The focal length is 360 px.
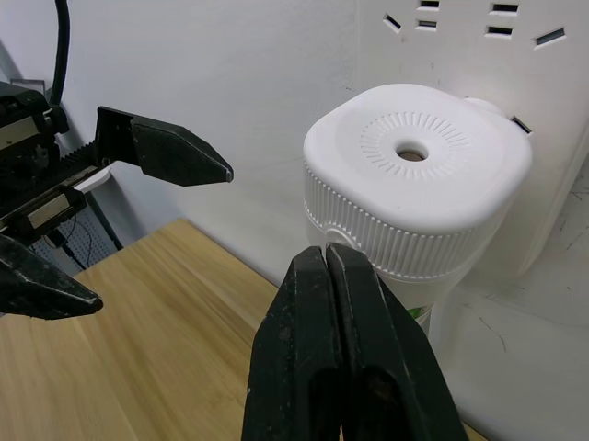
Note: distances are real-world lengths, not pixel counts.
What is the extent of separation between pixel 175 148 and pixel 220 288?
32.1 centimetres

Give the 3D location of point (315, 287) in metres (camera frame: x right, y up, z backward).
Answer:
(0.004, -0.013, -0.071)

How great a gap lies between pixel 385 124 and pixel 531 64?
0.05m

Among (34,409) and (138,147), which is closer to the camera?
(138,147)

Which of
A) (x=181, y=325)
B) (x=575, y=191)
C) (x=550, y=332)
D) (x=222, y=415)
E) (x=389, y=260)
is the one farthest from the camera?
(x=181, y=325)

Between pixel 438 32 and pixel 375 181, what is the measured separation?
6.7 cm

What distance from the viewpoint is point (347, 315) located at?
0.219 feet

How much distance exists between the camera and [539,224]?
0.423ft

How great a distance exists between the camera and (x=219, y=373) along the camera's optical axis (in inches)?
14.10

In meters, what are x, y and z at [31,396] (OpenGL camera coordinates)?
(-0.275, -0.181, -0.371)

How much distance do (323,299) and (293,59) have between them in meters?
0.19

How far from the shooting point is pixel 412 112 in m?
0.11

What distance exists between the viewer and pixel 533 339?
19.7cm

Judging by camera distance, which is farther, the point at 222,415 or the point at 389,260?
the point at 222,415

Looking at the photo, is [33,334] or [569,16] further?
[33,334]

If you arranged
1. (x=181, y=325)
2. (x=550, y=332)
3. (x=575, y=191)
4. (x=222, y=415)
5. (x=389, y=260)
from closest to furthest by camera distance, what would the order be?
1. (x=389, y=260)
2. (x=575, y=191)
3. (x=550, y=332)
4. (x=222, y=415)
5. (x=181, y=325)

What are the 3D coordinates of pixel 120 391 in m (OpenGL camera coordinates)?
(-0.177, -0.171, -0.360)

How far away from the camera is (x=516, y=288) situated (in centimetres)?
18.3

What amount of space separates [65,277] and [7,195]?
68 millimetres

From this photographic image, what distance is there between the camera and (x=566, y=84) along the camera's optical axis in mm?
102

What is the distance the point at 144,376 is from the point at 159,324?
0.06 metres

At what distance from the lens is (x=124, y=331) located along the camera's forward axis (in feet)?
1.38

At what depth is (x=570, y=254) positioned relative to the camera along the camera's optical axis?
15.0cm
